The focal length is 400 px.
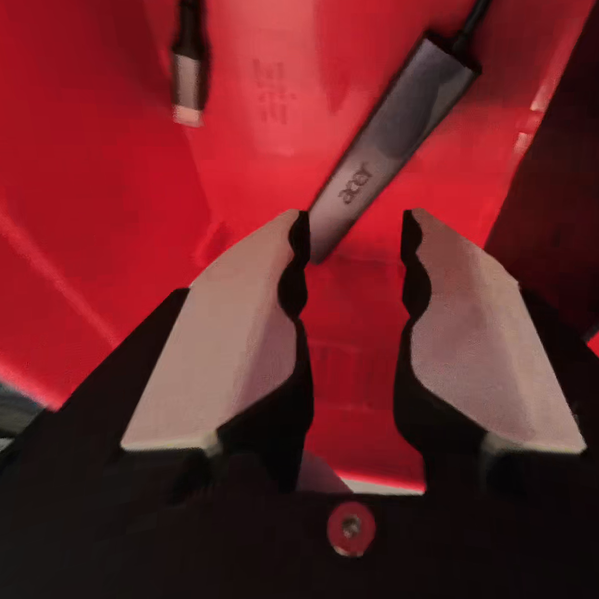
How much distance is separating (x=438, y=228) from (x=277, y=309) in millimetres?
52

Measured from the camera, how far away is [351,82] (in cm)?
13.0

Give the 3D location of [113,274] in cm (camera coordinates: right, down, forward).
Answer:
(-6.3, -1.0, 14.9)

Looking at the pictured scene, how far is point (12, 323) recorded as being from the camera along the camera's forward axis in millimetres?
119

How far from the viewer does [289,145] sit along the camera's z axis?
0.525 feet

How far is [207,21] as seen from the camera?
12.5 centimetres

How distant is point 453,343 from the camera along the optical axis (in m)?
0.08

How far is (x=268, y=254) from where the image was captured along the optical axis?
0.10 meters

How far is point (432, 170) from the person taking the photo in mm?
153

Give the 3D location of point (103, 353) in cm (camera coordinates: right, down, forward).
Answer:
(-6.7, 1.7, 15.6)

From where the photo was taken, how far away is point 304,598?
48 mm

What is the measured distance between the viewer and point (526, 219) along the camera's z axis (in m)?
0.13

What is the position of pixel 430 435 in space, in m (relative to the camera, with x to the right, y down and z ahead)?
(0.023, 0.023, 0.071)

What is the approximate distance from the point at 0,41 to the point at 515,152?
154mm
